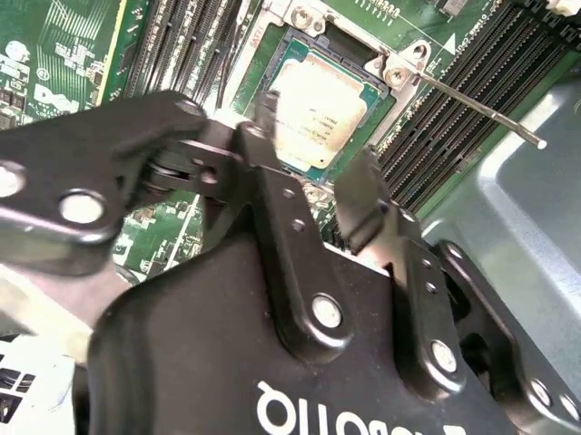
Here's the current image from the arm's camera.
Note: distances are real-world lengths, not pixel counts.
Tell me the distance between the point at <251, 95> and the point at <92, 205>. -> 11.3 cm
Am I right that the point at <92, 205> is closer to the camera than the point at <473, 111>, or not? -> yes
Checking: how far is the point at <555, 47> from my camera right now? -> 15.1 cm
